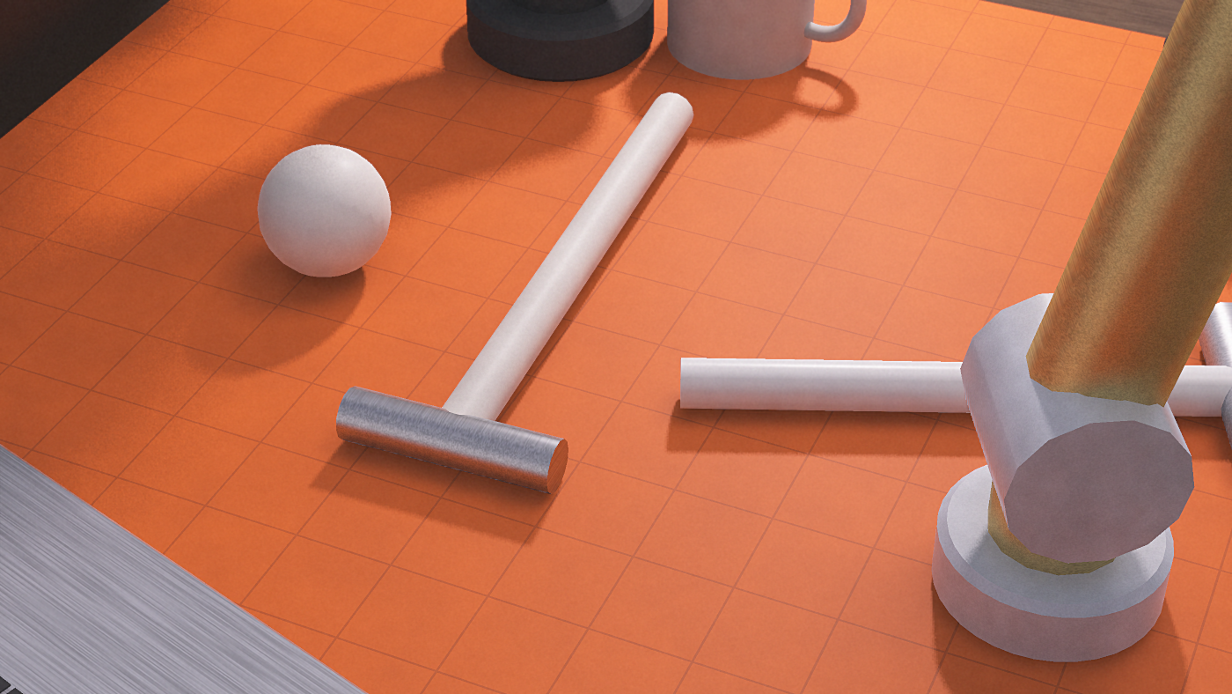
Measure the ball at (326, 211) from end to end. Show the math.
True span: about 6.8 cm
Endpoints: (265, 181), (383, 240)
Apparent span = sqrt((383 - 265)^2 + (240 - 181)^2) = 132 px
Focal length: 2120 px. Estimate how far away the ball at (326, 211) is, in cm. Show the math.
Depth = focal length * true span / apparent span = 2120 * 6.8 / 132 = 109.2 cm
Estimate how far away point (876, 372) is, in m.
1.039
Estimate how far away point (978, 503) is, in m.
0.950
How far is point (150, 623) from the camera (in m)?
0.925
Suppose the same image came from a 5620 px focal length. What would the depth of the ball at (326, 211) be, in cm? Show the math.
Depth = focal length * true span / apparent span = 5620 * 6.8 / 132 = 289.5 cm
